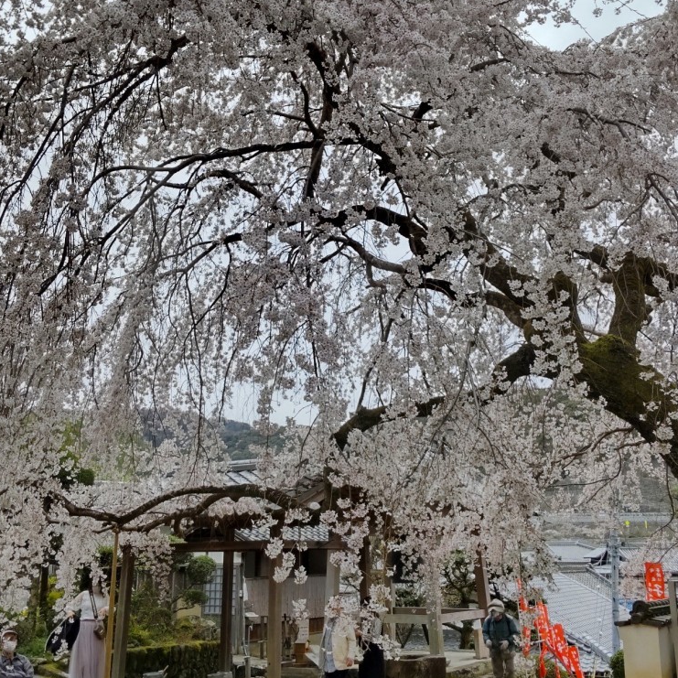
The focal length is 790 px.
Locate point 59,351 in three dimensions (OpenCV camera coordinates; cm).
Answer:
(-165, 7, 472)

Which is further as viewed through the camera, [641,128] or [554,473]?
[554,473]

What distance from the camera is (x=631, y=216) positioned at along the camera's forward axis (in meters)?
4.88

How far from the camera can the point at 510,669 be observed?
10505 mm

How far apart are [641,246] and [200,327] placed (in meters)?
3.24

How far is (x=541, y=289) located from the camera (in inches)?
163

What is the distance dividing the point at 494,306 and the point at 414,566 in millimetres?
7487

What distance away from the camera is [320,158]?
5.13 meters

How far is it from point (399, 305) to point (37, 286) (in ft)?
6.73

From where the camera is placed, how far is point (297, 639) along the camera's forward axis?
12345 mm

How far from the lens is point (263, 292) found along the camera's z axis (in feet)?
15.5

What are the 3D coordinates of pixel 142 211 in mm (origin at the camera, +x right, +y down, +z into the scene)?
(-1403, -909, 5664)

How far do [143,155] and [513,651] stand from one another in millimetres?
7960

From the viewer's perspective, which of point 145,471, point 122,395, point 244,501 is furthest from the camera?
point 145,471

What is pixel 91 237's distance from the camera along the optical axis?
168 inches

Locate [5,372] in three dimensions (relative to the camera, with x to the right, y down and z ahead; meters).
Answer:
(-1.84, 0.19, 4.43)

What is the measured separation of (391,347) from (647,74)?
225cm

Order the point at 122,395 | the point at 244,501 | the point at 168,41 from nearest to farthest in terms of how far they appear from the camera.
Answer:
the point at 168,41, the point at 122,395, the point at 244,501

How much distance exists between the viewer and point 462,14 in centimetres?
470

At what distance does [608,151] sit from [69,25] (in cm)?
323

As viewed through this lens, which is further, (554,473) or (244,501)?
(244,501)

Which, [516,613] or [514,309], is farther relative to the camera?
[516,613]

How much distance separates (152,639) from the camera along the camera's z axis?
12.9 meters
